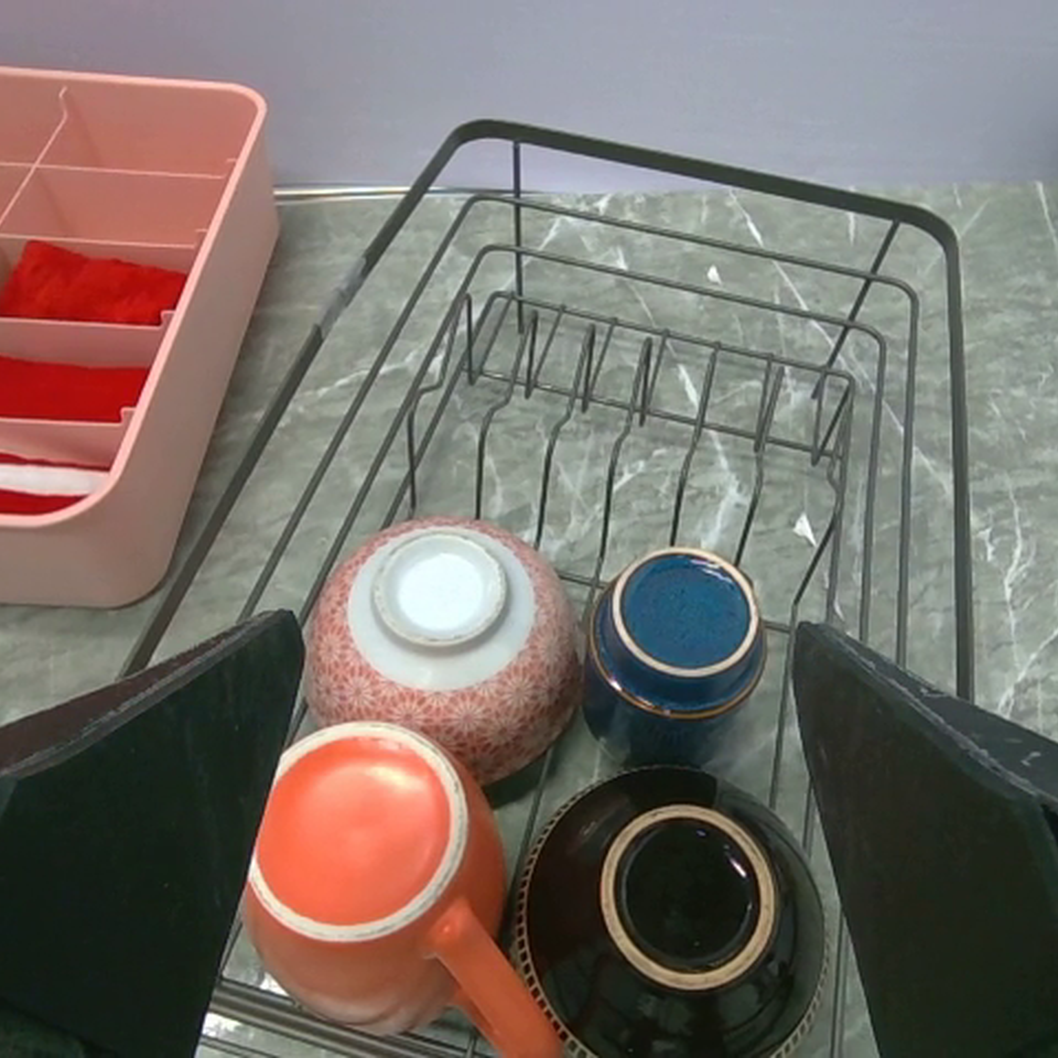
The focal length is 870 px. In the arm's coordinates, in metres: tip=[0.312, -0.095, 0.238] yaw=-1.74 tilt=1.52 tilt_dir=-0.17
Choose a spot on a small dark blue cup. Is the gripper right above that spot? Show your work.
Small dark blue cup: at (679, 635)
Where the gripper would land: (518, 892)
Gap right in the picture ≈ 0.049 m
Gap up in the picture ≈ 0.071 m
Picture right, in the arm's axes = (cos(yaw), sin(yaw)) = (cos(-1.74), sin(-1.74)) = (-0.168, -0.986)
Picture up, in the arm's axes = (-sin(yaw), cos(yaw)) = (0.986, -0.168)
Move = gap right × picture right + gap up × picture up = 0.049 × (-0.168, -0.986) + 0.071 × (0.986, -0.168) = (0.062, -0.060) m
New position = tip + move = (0.312, -0.095) + (0.062, -0.060) = (0.374, -0.155) m
Distance to move = √(0.062² + (-0.060)²) = 0.086 m
Lined up (within 0.02 m)? 0.086 ≥ 0.02, so no
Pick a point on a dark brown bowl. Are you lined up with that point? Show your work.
Dark brown bowl: at (682, 904)
Where the gripper would land: (518, 892)
Gap right in the picture ≈ 0.049 m
Gap up in the picture ≈ -0.010 m
Picture right, in the arm's axes = (cos(yaw), sin(yaw)) = (cos(-1.74), sin(-1.74)) = (-0.168, -0.986)
Picture up, in the arm's axes = (-sin(yaw), cos(yaw)) = (0.986, -0.168)
Move = gap right × picture right + gap up × picture up = 0.049 × (-0.168, -0.986) + (-0.010) × (0.986, -0.168) = (-0.018, -0.047) m
New position = tip + move = (0.312, -0.095) + (-0.018, -0.047) = (0.294, -0.142) m
Distance to move = √((-0.018)² + (-0.047)²) = 0.050 m
Lined up (within 0.02 m)? 0.050 ≥ 0.02, so no
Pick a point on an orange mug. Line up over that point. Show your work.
Orange mug: at (362, 871)
Where the gripper would land: (518, 892)
Gap right in the picture ≈ -0.040 m
Gap up in the picture ≈ -0.015 m (as if seen from straight overhead; perspective puts the point's pixel above the landing spot)
Picture right, in the arm's axes = (cos(yaw), sin(yaw)) = (cos(-1.74), sin(-1.74)) = (-0.168, -0.986)
Picture up, in the arm's axes = (-sin(yaw), cos(yaw)) = (0.986, -0.168)
Move = gap right × picture right + gap up × picture up = -0.040 × (-0.168, -0.986) + (-0.015) × (0.986, -0.168) = (-0.008, 0.042) m
New position = tip + move = (0.312, -0.095) + (-0.008, 0.042) = (0.304, -0.053) m
Distance to move = √((-0.008)² + 0.042²) = 0.043 m
Already lined up (within 0.02 m)? 0.043 ≥ 0.02, so no
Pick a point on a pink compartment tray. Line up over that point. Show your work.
Pink compartment tray: at (54, 375)
Where the gripper would land: (518, 892)
Gap right in the picture ≈ -0.230 m
Gap up in the picture ≈ 0.219 m
Picture right, in the arm's axes = (cos(yaw), sin(yaw)) = (cos(-1.74), sin(-1.74)) = (-0.168, -0.986)
Picture up, in the arm's axes = (-sin(yaw), cos(yaw)) = (0.986, -0.168)
Move = gap right × picture right + gap up × picture up = -0.230 × (-0.168, -0.986) + 0.219 × (0.986, -0.168) = (0.255, 0.190) m
New position = tip + move = (0.312, -0.095) + (0.255, 0.190) = (0.567, 0.095) m
Distance to move = √(0.255² + 0.190²) = 0.318 m
Already lined up (within 0.02 m)? 0.318 ≥ 0.02, so no
